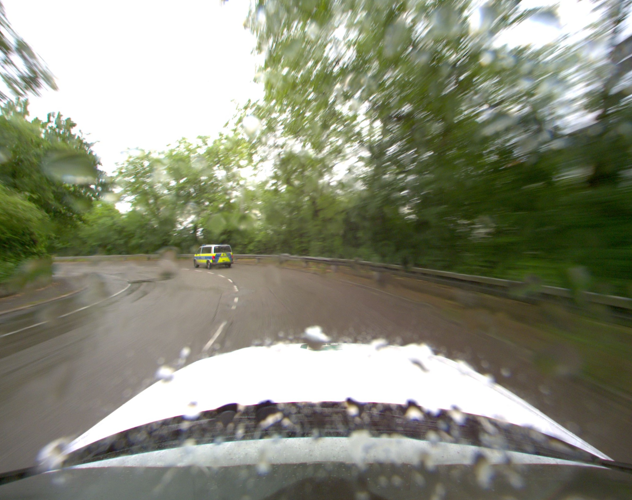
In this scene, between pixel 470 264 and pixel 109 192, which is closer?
pixel 470 264

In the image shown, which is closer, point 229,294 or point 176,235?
point 229,294

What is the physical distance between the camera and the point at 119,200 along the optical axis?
31.4 meters

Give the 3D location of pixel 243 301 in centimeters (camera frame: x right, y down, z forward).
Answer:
(-216, 150, 763)

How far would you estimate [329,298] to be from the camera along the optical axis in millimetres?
7397

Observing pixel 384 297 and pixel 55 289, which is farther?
pixel 55 289

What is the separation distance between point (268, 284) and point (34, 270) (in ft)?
37.2

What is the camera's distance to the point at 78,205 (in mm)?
17170

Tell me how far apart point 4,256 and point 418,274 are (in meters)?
16.3

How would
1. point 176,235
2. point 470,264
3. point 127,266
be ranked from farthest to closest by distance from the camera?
point 176,235, point 127,266, point 470,264

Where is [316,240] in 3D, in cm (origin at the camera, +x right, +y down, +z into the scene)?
(2, -76, 1953)

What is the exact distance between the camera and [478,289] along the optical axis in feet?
15.7

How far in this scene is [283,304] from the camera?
7023 mm

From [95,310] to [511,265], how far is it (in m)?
12.0

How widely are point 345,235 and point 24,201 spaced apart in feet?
50.1

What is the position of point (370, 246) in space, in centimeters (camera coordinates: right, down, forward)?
(296, -17, 1388)

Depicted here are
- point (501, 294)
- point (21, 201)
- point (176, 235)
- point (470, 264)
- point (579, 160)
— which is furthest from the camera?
point (176, 235)

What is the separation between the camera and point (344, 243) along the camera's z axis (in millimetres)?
16232

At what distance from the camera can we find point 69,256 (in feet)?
117

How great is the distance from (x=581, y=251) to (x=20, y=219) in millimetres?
19788

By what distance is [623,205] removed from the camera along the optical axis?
4.30 m

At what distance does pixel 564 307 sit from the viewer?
332cm

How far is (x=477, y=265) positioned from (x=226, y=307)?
7.41 m
